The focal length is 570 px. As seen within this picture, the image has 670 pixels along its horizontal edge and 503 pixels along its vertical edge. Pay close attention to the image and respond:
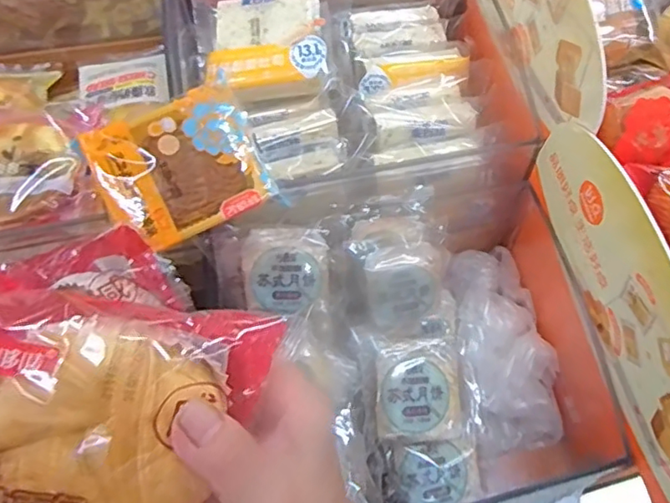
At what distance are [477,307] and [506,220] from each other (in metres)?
0.103

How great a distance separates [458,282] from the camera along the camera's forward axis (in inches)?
21.78

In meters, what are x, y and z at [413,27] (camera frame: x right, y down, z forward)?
(0.083, -0.237, 0.579)

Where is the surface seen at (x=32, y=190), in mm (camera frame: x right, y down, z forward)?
(-233, -50, 479)

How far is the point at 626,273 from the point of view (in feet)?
1.276

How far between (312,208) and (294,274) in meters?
0.062

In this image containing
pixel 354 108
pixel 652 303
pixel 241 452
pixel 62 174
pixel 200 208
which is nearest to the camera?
pixel 241 452

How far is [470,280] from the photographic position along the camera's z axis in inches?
21.75

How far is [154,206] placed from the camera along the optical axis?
42.9cm

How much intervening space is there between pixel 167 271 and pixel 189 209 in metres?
0.047

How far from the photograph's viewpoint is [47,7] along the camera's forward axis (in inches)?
22.38

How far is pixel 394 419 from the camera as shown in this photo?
45.7 cm

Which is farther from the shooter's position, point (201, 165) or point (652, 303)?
point (201, 165)

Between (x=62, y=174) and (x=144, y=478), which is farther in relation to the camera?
(x=62, y=174)

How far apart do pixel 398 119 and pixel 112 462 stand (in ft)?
1.243

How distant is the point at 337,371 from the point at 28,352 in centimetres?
27.3

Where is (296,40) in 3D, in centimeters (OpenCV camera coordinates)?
(-3.5, -19.4, 51.6)

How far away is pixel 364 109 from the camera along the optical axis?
1.756 feet

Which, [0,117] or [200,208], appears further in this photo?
[0,117]

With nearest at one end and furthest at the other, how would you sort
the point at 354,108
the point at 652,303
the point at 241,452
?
1. the point at 241,452
2. the point at 652,303
3. the point at 354,108

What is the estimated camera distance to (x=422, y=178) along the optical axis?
0.494m

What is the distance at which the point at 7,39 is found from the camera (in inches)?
23.70

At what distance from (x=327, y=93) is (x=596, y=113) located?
0.856 feet
